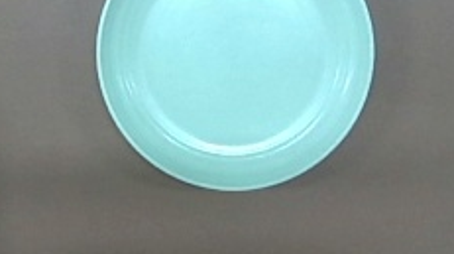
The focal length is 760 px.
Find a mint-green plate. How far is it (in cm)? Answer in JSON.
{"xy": [234, 32], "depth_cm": 55.8}
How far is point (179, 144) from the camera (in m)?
0.566
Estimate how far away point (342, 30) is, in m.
0.548
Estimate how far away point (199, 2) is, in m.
0.556
